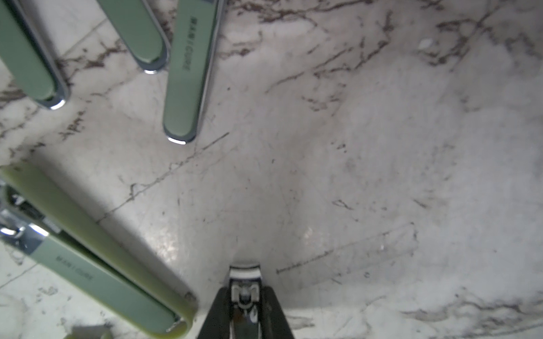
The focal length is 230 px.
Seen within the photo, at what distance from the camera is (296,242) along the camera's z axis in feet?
0.30

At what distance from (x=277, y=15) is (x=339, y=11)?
2.0 centimetres

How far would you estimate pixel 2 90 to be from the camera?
0.218ft

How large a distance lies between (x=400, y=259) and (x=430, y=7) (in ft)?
0.28

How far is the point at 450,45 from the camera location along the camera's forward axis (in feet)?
0.28

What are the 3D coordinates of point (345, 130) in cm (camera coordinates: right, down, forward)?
(2.6, -1.3, 8.5)

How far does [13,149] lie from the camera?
0.07 metres

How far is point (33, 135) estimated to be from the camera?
7.1 cm

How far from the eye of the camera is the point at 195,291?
9.2 centimetres

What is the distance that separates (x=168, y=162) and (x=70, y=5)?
5.3 centimetres

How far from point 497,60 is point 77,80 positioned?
0.467 ft

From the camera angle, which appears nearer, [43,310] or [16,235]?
[16,235]

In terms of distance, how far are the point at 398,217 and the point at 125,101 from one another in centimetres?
10.9

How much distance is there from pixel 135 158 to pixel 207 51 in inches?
1.70

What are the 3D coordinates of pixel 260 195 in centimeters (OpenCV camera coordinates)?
(-0.5, 0.9, 8.6)

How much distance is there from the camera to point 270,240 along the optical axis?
0.299 feet

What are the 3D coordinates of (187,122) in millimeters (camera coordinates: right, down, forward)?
(-28, -15, 73)

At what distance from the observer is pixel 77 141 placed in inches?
2.88

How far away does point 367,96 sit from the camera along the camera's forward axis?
3.30 inches
